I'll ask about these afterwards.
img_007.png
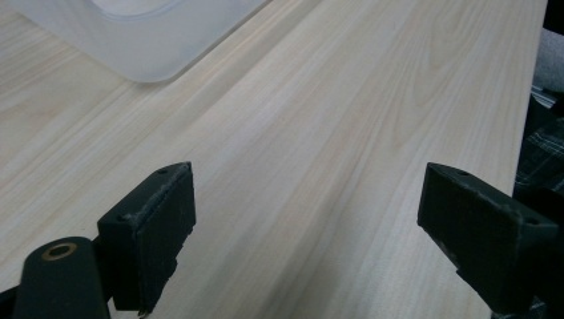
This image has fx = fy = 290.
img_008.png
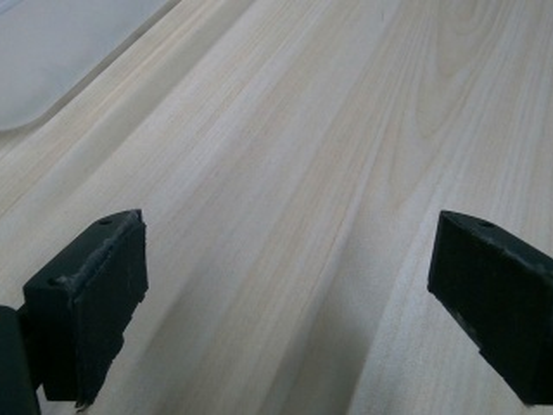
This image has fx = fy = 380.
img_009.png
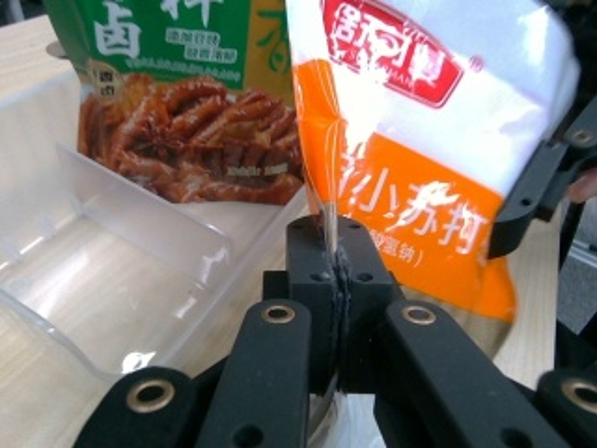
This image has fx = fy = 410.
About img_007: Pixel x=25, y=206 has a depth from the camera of 13.2 cm.
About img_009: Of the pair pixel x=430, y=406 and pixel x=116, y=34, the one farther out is pixel x=116, y=34.
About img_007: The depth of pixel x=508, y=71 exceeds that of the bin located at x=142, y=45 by 8.6 cm.
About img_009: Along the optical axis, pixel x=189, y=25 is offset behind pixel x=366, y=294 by 12.1 cm.
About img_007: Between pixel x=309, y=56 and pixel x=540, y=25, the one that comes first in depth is pixel x=309, y=56.
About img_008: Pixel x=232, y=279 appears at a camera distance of 12.6 cm.
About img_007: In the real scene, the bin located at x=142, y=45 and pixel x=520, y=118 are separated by 24.3 cm, point to point.
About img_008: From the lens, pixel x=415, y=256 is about 14.2 cm away.
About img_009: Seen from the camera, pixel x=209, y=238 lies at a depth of 21.2 cm.
